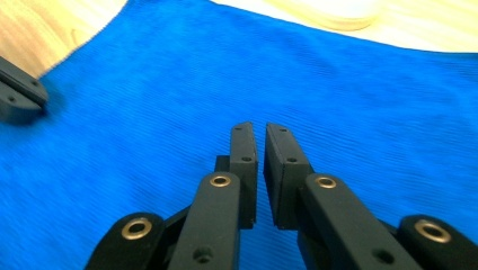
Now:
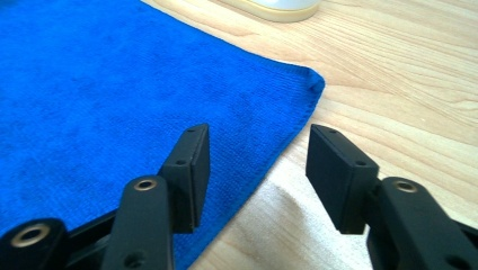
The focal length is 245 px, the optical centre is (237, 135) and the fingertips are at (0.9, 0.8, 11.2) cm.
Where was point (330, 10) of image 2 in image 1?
[390, 19]
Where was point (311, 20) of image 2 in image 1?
[370, 29]
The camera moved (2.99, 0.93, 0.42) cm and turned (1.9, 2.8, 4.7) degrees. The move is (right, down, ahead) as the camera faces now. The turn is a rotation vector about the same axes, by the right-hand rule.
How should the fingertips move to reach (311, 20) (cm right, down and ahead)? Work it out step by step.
Same point in image 1: (370, 29)
Lens distortion: small
Corrected for the turn = (370, 29) rotated by (-1.9, -2.8, -4.7) degrees = (345, 31)
Disparity in x = 345 - 311 = 34 px
Pixels from centre = 345 - 237 = 108 px
Depth = (focal length * move right - pixels from centre * move ahead) / disparity = (245 * 2.99 - 108 * 0.42) / 34 = (732.55 - 45.36) / 34 = 687.19 / 34 = 20.2 cm
Right of the camera = (x - centre x) * depth / focal length = (311 - 237) * 20.2 / 245 = 6.1 cm
Down from the camera = (y - centre y) * depth / focal length = (20 - 135) * 20.2 / 245 = -9.5 cm
From the fingertips = (right, down, depth) - fingertips = (6.1, -9.5, 20.2) - (0.9, 0.8, 11.2) = (5.2, -10.3, 9.0) cm
Between the fingers? no
